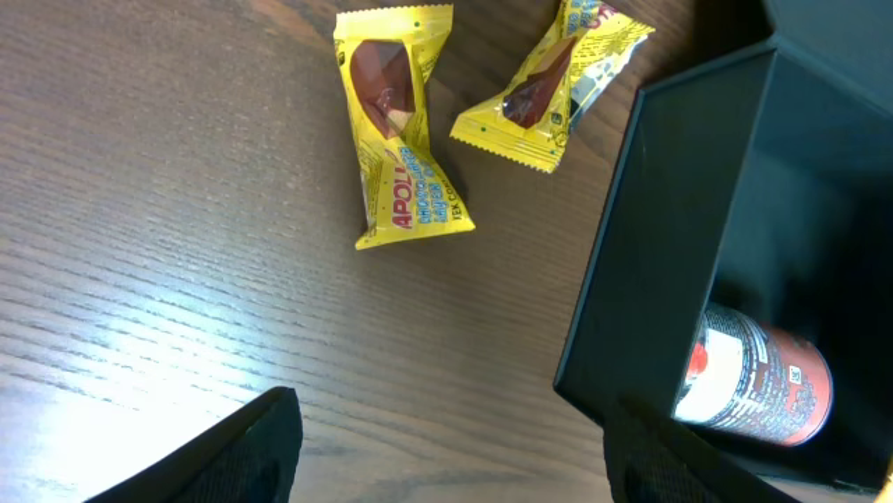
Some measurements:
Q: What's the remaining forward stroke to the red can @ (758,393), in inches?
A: ~3.6 inches.
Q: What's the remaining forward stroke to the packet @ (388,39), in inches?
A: ~5.8 inches.
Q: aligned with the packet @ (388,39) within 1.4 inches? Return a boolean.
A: False
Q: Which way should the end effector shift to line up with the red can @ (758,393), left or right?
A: Right.
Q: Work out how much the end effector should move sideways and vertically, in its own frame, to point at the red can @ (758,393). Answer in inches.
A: Right: 5.7 inches, then down: 3.2 inches.
